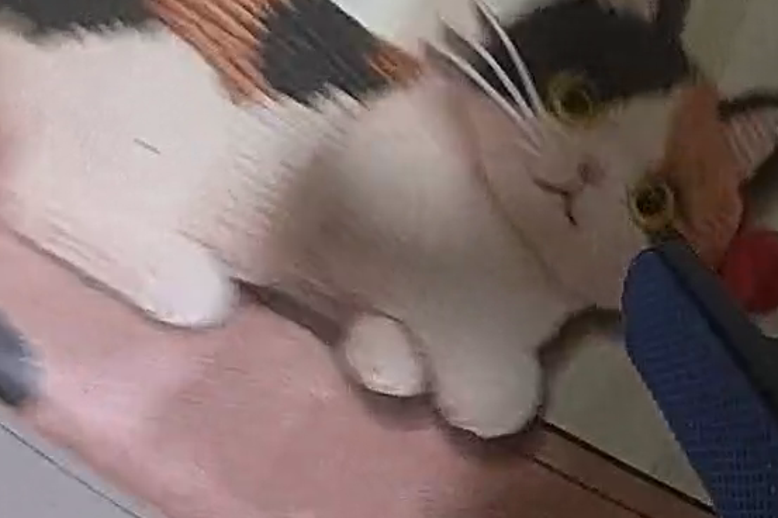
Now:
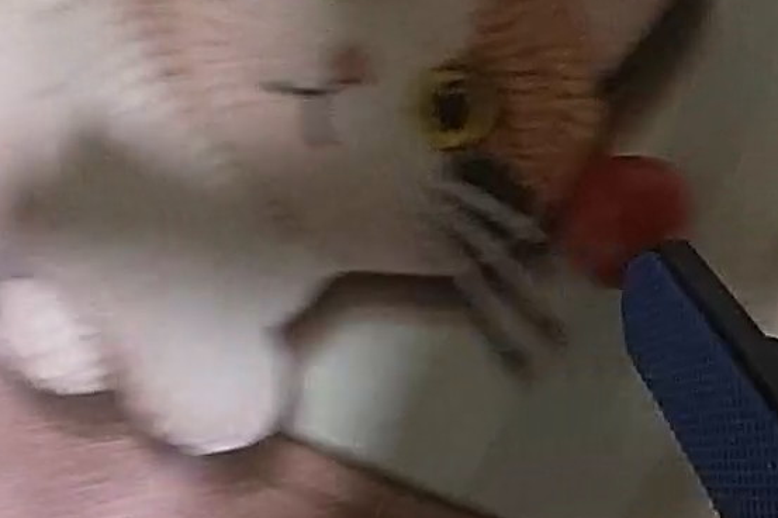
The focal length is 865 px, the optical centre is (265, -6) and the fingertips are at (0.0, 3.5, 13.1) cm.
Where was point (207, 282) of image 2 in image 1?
[493, 315]
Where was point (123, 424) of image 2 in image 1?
[431, 417]
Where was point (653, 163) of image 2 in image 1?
[776, 237]
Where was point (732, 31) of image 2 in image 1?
out of view
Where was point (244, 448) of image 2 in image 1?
[512, 434]
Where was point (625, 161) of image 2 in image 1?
[758, 235]
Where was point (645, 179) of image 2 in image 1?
[771, 247]
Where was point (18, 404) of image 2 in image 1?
[356, 404]
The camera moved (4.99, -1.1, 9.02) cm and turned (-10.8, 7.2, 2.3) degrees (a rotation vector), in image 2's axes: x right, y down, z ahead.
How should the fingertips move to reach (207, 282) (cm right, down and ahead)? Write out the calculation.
Same point in image 1: (493, 315)
Lens distortion: too large to triangulate
Depth by eye ≈ 16.0 cm
Right of the camera ≈ -1.1 cm
Down from the camera ≈ 5.6 cm
Offset = (right, down, depth) − fingertips = (-1.1, 5.6, 16.0) − (0.0, 3.5, 13.1) = (-1.1, 2.1, 2.9) cm
Between the fingers? no
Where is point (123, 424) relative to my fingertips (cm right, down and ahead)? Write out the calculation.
Same point in image 1: (431, 417)
Lens distortion: significant, but it mostly cancels in the depth
Without the rotation = (431, 417) rotated by (10.8, -7.2, -2.3) degrees = (325, 221)
Disparity in y = 221 − 424 = -203 px
Pixels from centre = 221 − (-6) = 227 px
Depth = (focal length × move down − pixels from centre × move ahead) / disparity = (865 × (-1.1) − 227 × 9.02) / (-203) = (-951.5 − 2047.54) / (-203) = -2999.04 / (-203) = 14.8 cm
Right of the camera ≈ -2.7 cm
Down from the camera ≈ 8.2 cm
Offset = (right, down, depth) − fingertips = (-2.7, 8.2, 14.8) − (0.0, 3.5, 13.1) = (-2.7, 4.7, 1.7) cm
Between the fingers? no
